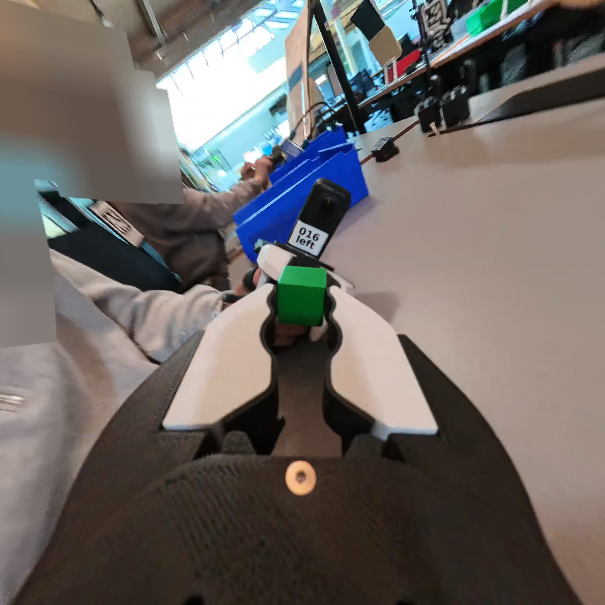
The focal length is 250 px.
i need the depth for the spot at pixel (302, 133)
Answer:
Around 117.4 cm
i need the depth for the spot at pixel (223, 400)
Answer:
Around 7.0 cm
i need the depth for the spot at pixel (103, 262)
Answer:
Around 104.4 cm
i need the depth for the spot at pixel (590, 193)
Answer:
Around 22.7 cm
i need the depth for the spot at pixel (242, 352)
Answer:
Around 8.5 cm
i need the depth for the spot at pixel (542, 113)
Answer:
Around 38.0 cm
